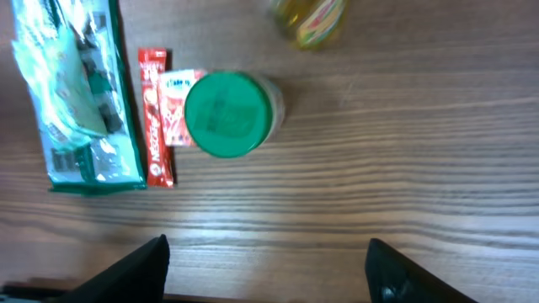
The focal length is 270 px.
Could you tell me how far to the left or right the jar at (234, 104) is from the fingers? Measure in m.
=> 0.024 m left
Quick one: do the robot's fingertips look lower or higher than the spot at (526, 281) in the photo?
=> higher
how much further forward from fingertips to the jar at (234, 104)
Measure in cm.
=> 12.3 cm
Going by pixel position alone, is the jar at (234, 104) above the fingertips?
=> yes
